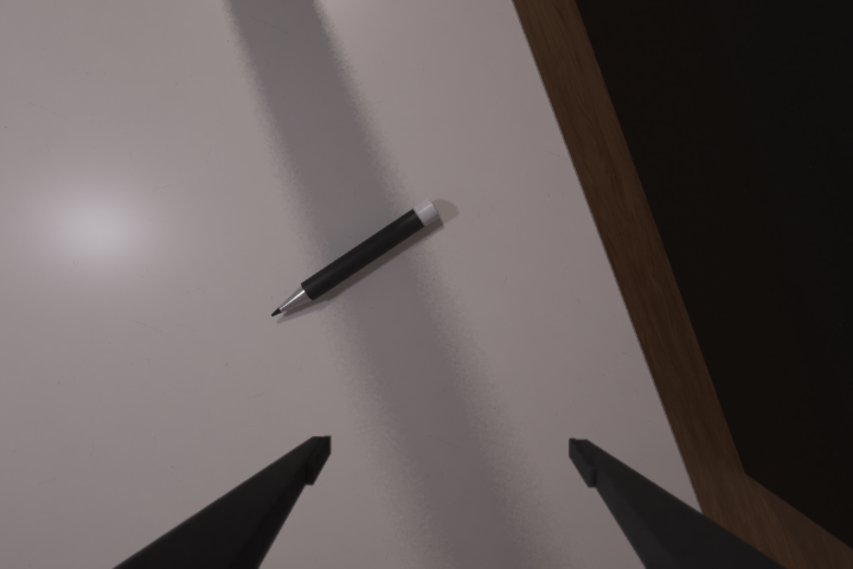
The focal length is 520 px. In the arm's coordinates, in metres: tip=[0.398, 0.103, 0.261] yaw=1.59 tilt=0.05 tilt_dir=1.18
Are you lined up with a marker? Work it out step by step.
Marker: at (361, 255)
Going straight down, the gripper lands at: (430, 317)
Gap right in the picture ≈ -0.052 m
Gap up in the picture ≈ 0.049 m
Picture right, in the arm's axes = (cos(yaw), sin(yaw)) = (cos(1.59), sin(1.59)) = (-0.019, 1.000)
Picture up, in the arm's axes = (-sin(yaw), cos(yaw)) = (-1.000, -0.019)
Move = gap right × picture right + gap up × picture up = -0.052 × (-0.019, 1.000) + 0.049 × (-1.000, -0.019) = (-0.048, -0.053) m
Target = tip + move = (0.398, 0.103) + (-0.048, -0.053) = (0.350, 0.050) m
Distance to move = √((-0.048)² + (-0.053)²) = 0.072 m
Lined up (within 0.02 m)? 0.072 ≥ 0.02, so no
